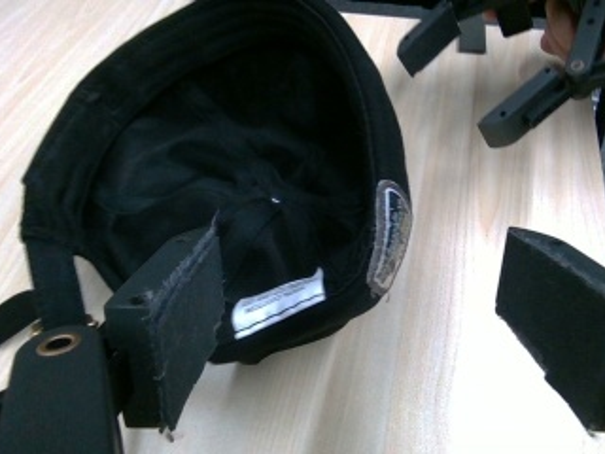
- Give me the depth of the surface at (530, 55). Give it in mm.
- 303 millimeters
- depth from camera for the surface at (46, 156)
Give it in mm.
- 216 millimeters
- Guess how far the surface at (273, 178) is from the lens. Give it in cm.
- 24.5 centimeters
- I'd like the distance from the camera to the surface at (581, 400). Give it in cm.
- 7.2 centimeters
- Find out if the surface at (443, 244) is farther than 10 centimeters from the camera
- yes
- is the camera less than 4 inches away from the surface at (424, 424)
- no
